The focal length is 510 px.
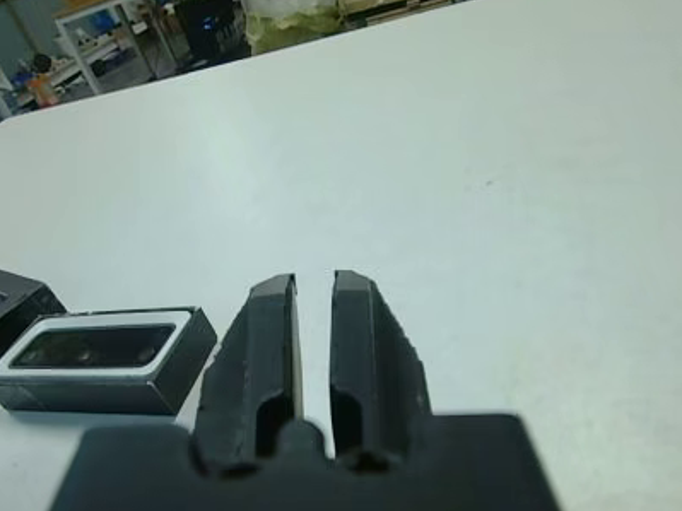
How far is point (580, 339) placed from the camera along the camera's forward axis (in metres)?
0.19

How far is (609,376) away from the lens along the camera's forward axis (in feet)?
0.56

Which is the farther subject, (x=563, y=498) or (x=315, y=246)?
(x=315, y=246)

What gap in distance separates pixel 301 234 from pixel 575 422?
17.9cm

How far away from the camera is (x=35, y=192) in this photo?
49.1cm

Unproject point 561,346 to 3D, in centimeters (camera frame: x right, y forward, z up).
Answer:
(8.0, 18.7, -3.3)

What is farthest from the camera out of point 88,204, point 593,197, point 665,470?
point 88,204

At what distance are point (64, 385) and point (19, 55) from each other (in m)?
4.03

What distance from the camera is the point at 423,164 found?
0.32 metres

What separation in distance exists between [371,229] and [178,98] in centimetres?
42.5

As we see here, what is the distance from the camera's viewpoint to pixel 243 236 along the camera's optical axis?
31.3cm

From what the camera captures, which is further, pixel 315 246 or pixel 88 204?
pixel 88 204

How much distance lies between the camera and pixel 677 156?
26.0cm

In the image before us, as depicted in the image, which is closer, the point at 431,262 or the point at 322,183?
the point at 431,262

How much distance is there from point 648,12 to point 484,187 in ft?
0.83

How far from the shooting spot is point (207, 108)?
543 mm

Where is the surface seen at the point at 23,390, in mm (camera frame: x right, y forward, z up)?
(-149, 226, -63)

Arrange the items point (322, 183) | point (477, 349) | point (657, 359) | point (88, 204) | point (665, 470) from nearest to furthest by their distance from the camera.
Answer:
point (665, 470)
point (657, 359)
point (477, 349)
point (322, 183)
point (88, 204)

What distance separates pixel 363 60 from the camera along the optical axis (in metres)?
0.52

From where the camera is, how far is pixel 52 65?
327.2 cm

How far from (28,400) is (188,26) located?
3118mm

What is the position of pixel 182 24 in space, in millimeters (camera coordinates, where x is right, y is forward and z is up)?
(-906, 2984, 1305)

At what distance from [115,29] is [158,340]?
12.096 feet
